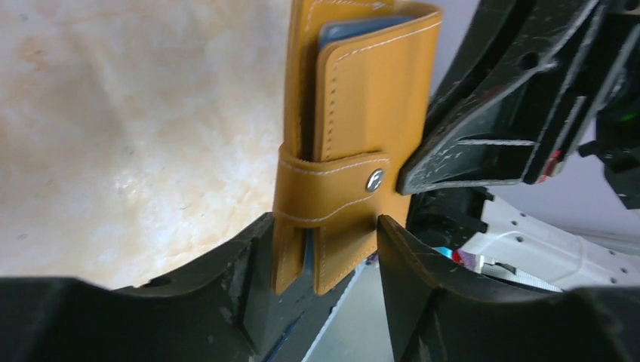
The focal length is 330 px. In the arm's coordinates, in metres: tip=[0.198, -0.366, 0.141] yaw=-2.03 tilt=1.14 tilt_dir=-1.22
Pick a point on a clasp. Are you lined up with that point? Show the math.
Clasp: at (374, 179)
Where the gripper would land if it went straight down: (325, 223)
Error right in the picture ≈ -0.005 m (measured in the arm's xy plane; from this camera angle, the point appears right of the landing spot)
Error up in the picture ≈ 0.023 m
Picture right, in the arm's axes = (cos(yaw), sin(yaw)) = (cos(-2.03), sin(-2.03)) = (-0.443, -0.896)
Picture up, in the arm's axes = (-sin(yaw), cos(yaw)) = (0.896, -0.443)
Move = error right × picture right + error up × picture up = -0.005 × (-0.443, -0.896) + 0.023 × (0.896, -0.443) = (0.023, -0.006) m
Target = tip + move = (0.198, -0.366) + (0.023, -0.006) = (0.221, -0.372) m
Length of the move = √(0.023² + (-0.006)²) = 0.024 m
Lined up (within 0.02 m)? 0.024 ≥ 0.02, so no
